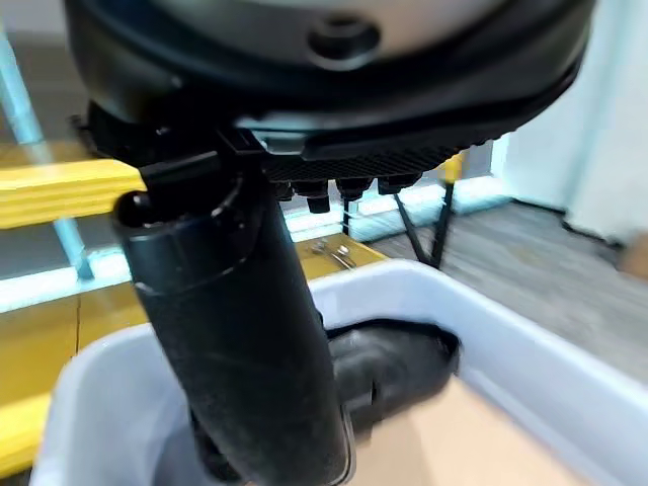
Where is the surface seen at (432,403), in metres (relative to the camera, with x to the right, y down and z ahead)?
(0.114, 0.157, 0.317)

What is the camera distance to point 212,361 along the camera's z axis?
0.071 metres

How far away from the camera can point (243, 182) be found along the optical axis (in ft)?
0.210

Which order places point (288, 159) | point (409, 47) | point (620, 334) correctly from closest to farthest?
1. point (409, 47)
2. point (288, 159)
3. point (620, 334)

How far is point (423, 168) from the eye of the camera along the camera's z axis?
0.079 m

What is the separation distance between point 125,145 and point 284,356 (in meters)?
0.058

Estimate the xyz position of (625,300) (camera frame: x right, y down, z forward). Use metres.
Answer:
(1.087, 0.171, 1.081)

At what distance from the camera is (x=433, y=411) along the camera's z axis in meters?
0.309

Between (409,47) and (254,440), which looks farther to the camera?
(254,440)

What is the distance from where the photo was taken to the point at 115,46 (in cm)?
4.5

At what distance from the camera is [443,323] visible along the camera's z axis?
1.216ft

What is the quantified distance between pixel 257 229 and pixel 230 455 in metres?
0.069

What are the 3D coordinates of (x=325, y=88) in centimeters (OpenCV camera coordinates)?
(0.0, -2.8, 5.2)

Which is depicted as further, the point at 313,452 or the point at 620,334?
the point at 620,334

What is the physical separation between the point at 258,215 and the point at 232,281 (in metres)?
0.016

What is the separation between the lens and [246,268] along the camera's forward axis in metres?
0.066

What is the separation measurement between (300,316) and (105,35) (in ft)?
0.212

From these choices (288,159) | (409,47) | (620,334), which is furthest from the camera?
(620,334)

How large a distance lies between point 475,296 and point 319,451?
0.307m

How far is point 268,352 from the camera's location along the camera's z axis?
7.3cm

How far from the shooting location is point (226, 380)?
7.3 centimetres

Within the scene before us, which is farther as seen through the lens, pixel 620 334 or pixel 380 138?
pixel 620 334
